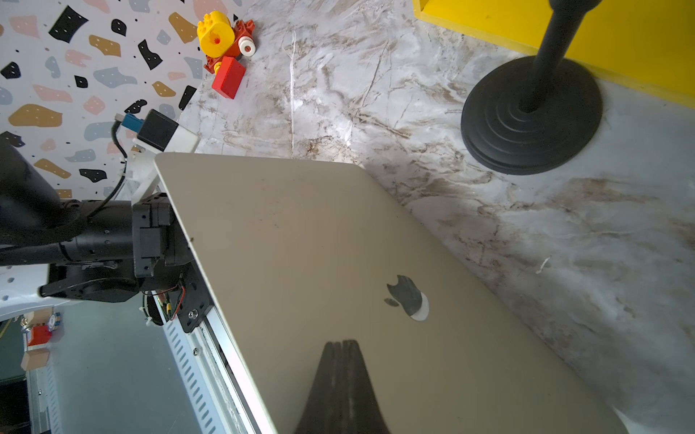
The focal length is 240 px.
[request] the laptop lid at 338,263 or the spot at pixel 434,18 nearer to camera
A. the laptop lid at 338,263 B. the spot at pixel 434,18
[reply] A.
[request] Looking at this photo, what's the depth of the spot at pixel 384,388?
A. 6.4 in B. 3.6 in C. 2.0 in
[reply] B.
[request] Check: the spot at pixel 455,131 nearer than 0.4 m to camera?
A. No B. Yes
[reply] B.
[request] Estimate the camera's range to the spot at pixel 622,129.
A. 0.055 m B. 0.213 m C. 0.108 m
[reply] B.
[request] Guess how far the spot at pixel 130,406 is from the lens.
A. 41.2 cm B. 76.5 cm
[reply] A.
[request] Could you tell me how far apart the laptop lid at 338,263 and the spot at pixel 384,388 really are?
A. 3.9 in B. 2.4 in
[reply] B.
